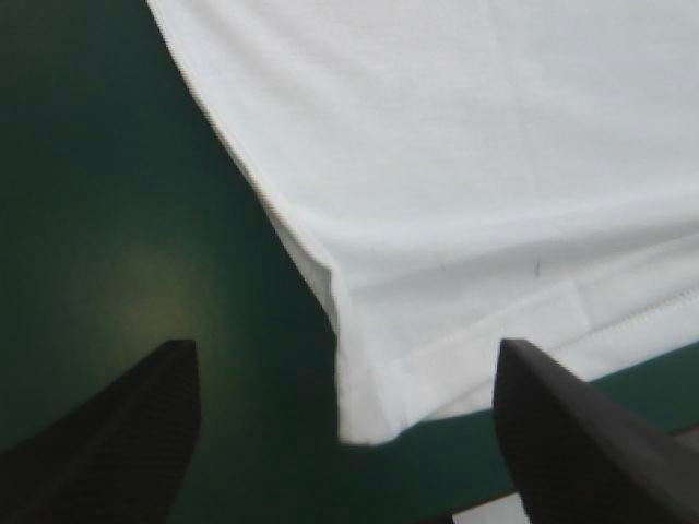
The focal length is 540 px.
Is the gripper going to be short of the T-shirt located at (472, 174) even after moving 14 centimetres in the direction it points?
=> Nope
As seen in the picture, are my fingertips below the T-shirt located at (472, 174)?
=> Yep
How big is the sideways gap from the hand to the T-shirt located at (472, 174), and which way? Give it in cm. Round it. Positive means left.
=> -5
